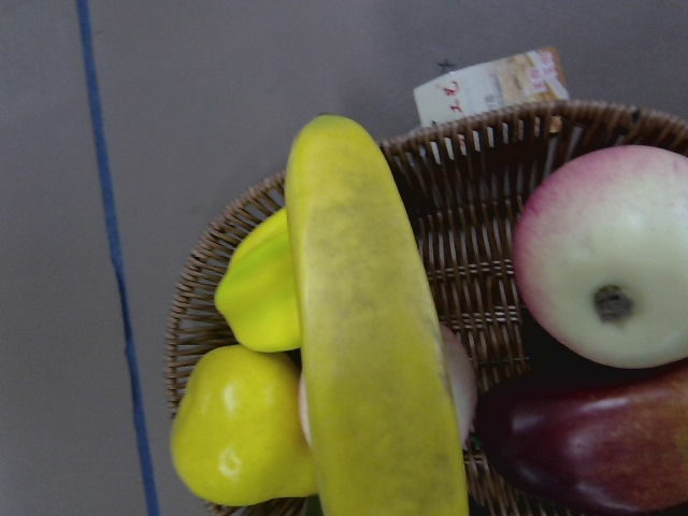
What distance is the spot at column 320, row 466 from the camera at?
128mm

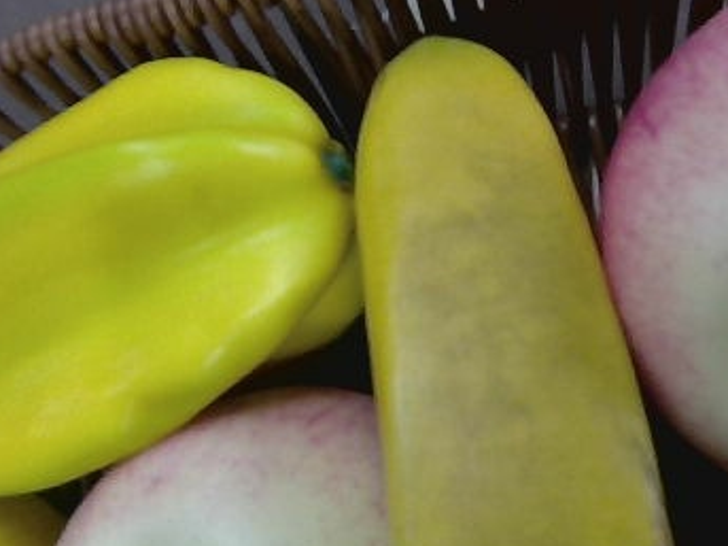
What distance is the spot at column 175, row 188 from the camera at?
161mm

